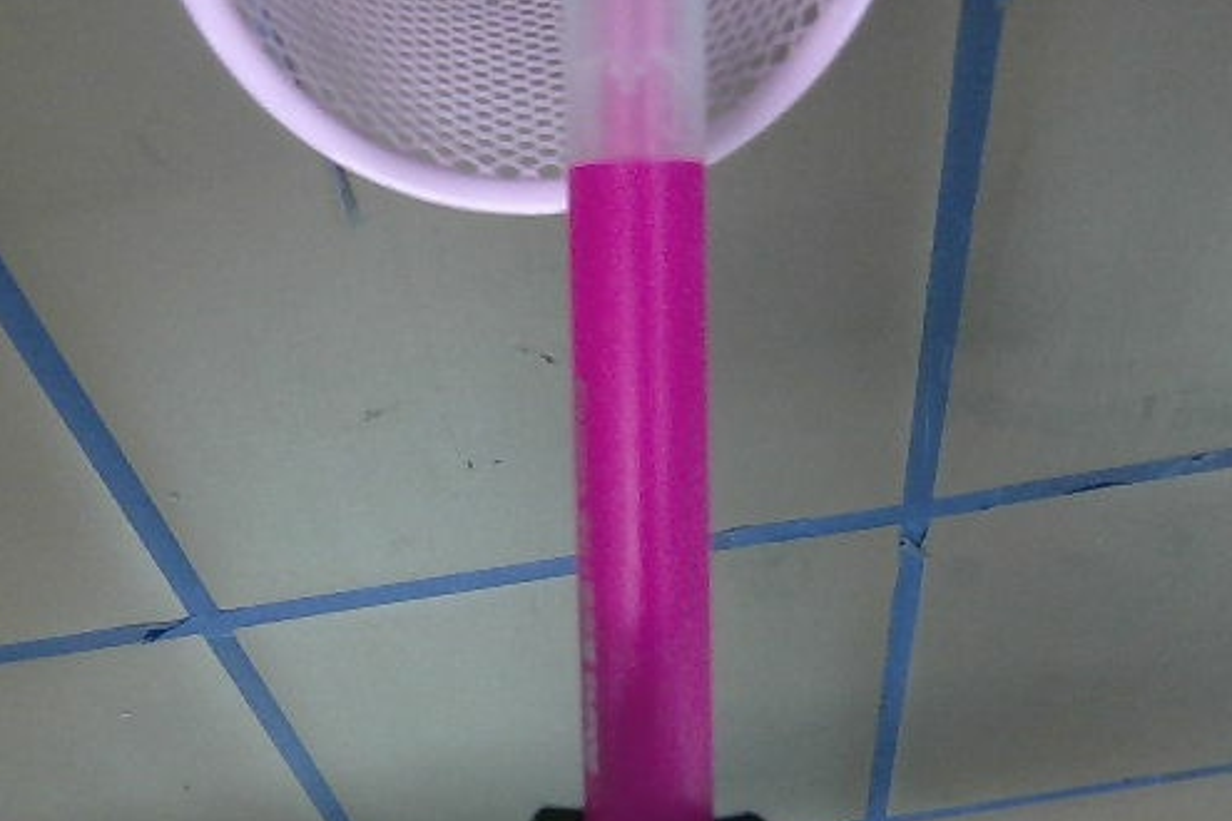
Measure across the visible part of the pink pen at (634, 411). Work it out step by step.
Actual span ~ 1.2 cm
Opposite edges: (576, 412), (706, 410)
Apparent span = sqrt((706 - 576)**2 + (412 - 410)**2) = 130 px
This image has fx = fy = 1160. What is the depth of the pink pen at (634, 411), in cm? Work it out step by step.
Depth = focal length * actual span / apparent span = 1160 * 1.2 / 130 = 10.7 cm
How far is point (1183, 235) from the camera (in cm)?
30.8
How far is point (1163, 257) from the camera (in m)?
0.313
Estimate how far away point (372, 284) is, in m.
0.296
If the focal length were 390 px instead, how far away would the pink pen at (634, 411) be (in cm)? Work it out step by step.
Depth = focal length * actual span / apparent span = 390 * 1.2 / 130 = 3.6 cm
